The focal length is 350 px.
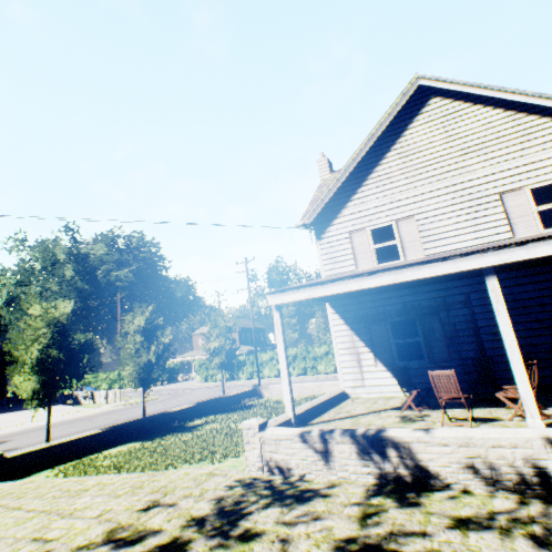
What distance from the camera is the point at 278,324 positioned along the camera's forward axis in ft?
32.2

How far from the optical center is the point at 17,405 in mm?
35431

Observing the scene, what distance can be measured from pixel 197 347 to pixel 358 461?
207 feet

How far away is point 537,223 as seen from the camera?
11.7 m

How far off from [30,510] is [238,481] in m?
4.63

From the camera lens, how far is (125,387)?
5686 centimetres

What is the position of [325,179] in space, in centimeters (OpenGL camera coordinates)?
(268, 549, -1976)

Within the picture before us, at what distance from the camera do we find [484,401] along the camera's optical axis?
10052 millimetres

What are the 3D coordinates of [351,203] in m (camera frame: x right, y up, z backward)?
(2.99, 2.98, -14.40)

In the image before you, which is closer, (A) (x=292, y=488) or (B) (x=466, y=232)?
(A) (x=292, y=488)

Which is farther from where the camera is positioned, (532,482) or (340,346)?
(340,346)

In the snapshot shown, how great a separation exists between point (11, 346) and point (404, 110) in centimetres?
1984

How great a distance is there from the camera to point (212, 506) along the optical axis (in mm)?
6324

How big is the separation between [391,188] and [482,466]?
32.8 feet

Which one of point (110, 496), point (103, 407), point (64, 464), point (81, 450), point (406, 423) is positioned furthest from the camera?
point (103, 407)

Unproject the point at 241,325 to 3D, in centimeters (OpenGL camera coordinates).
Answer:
(-668, -877, -6547)

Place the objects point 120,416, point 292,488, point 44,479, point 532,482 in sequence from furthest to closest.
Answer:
point 120,416
point 44,479
point 292,488
point 532,482

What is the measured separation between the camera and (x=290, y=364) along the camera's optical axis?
150ft

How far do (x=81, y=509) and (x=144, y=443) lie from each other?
30.9ft

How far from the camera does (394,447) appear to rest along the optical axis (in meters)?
6.72

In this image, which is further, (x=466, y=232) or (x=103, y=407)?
(x=103, y=407)

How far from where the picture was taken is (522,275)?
11780mm

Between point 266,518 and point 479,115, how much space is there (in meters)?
13.8
